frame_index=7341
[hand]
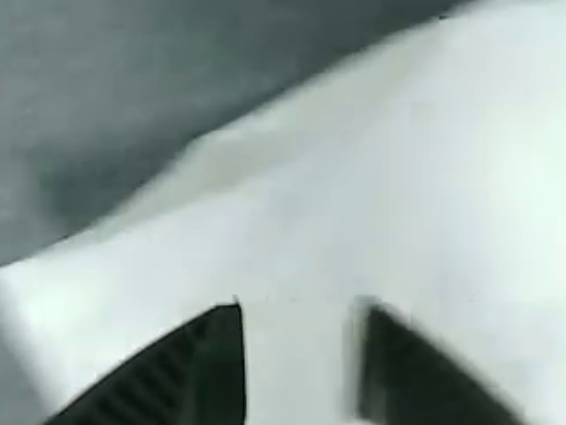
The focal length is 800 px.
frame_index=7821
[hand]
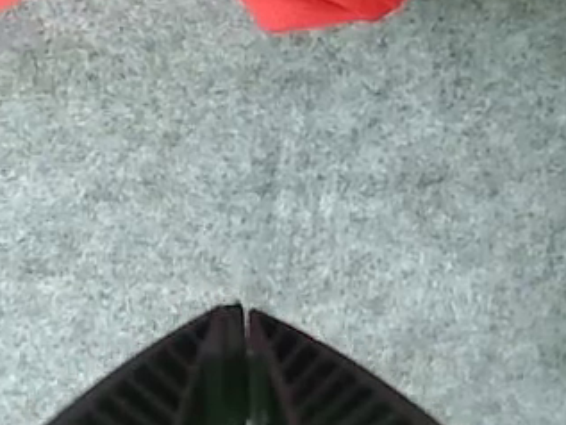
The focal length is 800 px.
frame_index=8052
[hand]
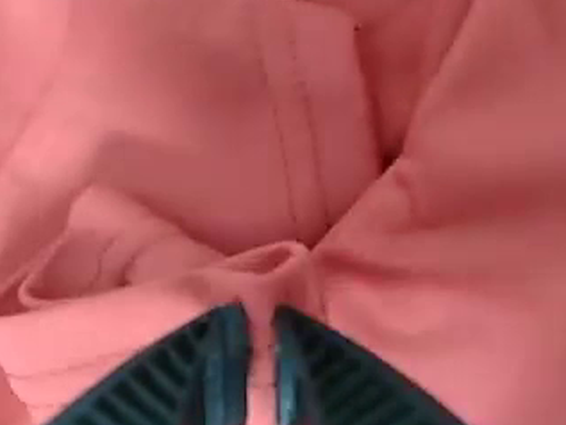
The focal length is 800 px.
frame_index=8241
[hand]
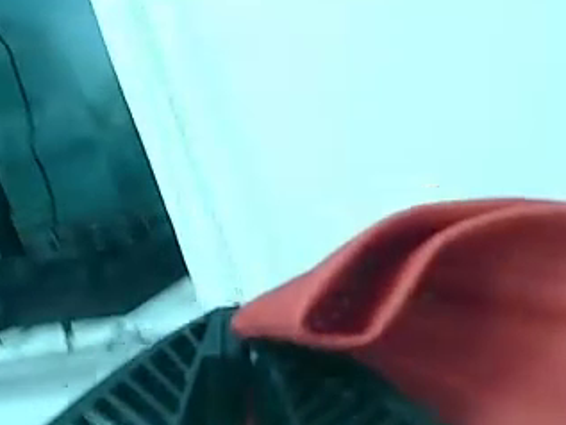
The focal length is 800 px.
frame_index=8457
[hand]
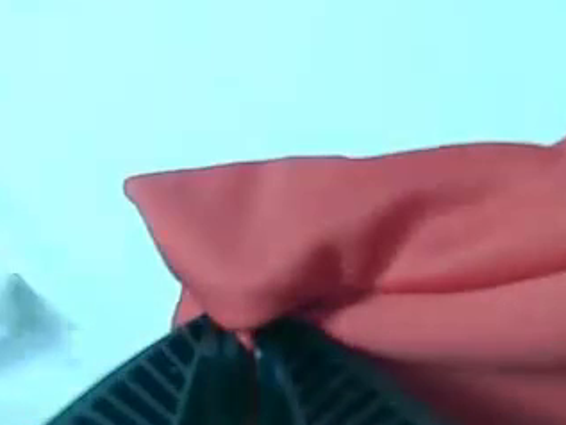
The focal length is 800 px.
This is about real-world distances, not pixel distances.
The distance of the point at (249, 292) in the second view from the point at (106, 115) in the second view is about 2.5 in.
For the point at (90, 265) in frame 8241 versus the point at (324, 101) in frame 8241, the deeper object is the point at (90, 265) in frame 8241.
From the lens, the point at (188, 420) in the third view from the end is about 4.3 in away.
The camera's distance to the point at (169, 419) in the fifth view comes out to 4.0 in.
